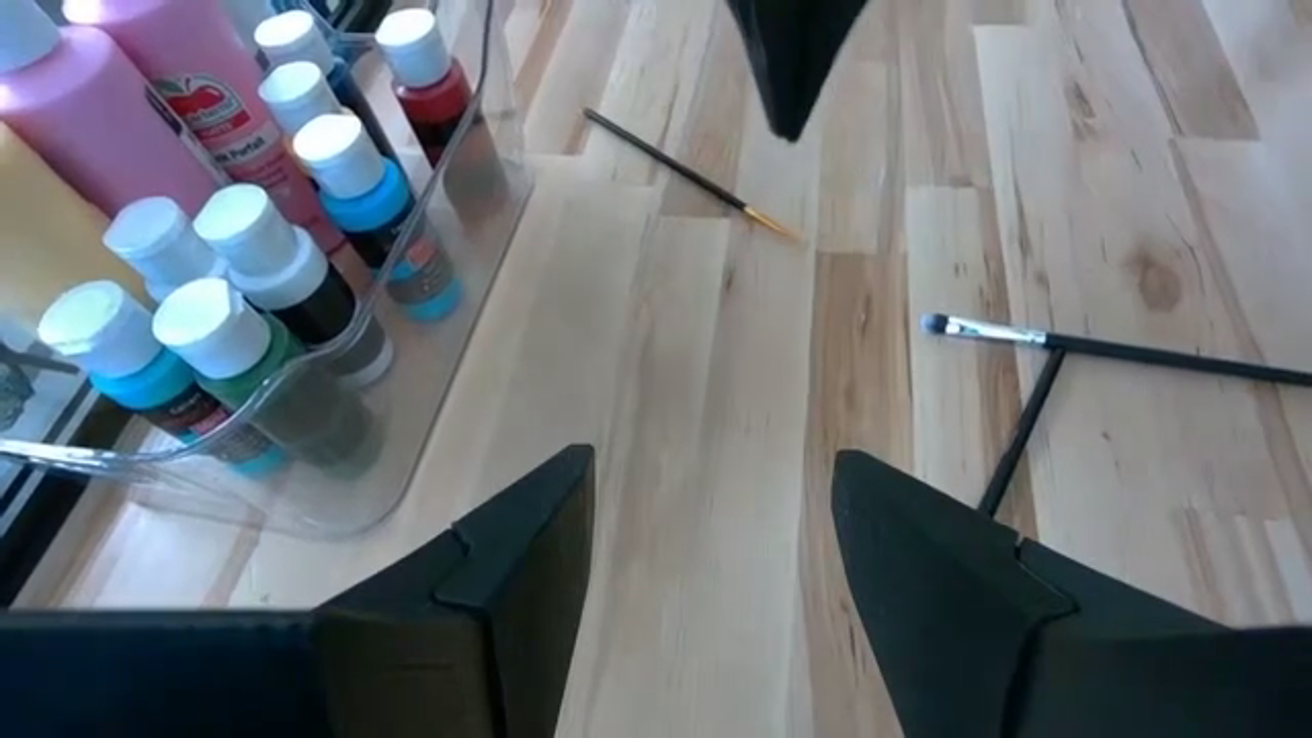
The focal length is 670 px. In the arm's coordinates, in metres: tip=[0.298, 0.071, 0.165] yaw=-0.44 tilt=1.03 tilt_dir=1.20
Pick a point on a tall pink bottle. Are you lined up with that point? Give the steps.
Tall pink bottle: at (85, 109)
Spot straight below the gripper: (745, 705)
Error right in the picture ≈ -0.210 m
Error up in the picture ≈ 0.161 m
Picture right, in the arm's axes = (cos(yaw), sin(yaw)) = (cos(-0.44), sin(-0.44)) = (0.905, -0.426)
Picture up, in the arm's axes = (-sin(yaw), cos(yaw)) = (0.426, 0.905)
Move = error right * picture right + error up * picture up = -0.210 * (0.905, -0.426) + 0.161 * (0.426, 0.905) = (-0.121, 0.235) m
Goal = tip + move = (0.298, 0.071) + (-0.121, 0.235) = (0.177, 0.306) m
Distance to move = sqrt((-0.121)^2 + 0.235^2) = 0.264 m
Lined up (within 0.02 m)? 0.264 >= 0.02, so no
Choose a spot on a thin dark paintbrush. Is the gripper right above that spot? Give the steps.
Thin dark paintbrush: at (595, 115)
Spot straight below the gripper: (745, 705)
Error right in the picture ≈ -0.063 m
Error up in the picture ≈ 0.319 m
Picture right, in the arm's axes = (cos(yaw), sin(yaw)) = (cos(-0.44), sin(-0.44)) = (0.905, -0.426)
Picture up, in the arm's axes = (-sin(yaw), cos(yaw)) = (0.426, 0.905)
Move = error right * picture right + error up * picture up = -0.063 * (0.905, -0.426) + 0.319 * (0.426, 0.905) = (0.079, 0.316) m
Goal = tip + move = (0.298, 0.071) + (0.079, 0.316) = (0.377, 0.387) m
Distance to move = sqrt(0.079^2 + 0.316^2) = 0.326 m
Lined up (within 0.02 m)? 0.326 >= 0.02, so no
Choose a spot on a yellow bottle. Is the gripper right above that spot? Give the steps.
Yellow bottle: at (56, 257)
Spot straight below the gripper: (745, 705)
Error right in the picture ≈ -0.222 m
Error up in the picture ≈ 0.119 m
Picture right, in the arm's axes = (cos(yaw), sin(yaw)) = (cos(-0.44), sin(-0.44)) = (0.905, -0.426)
Picture up, in the arm's axes = (-sin(yaw), cos(yaw)) = (0.426, 0.905)
Move = error right * picture right + error up * picture up = -0.222 * (0.905, -0.426) + 0.119 * (0.426, 0.905) = (-0.150, 0.202) m
Goal = tip + move = (0.298, 0.071) + (-0.150, 0.202) = (0.148, 0.273) m
Distance to move = sqrt((-0.150)^2 + 0.202^2) = 0.252 m
Lined up (within 0.02 m)? 0.252 >= 0.02, so no
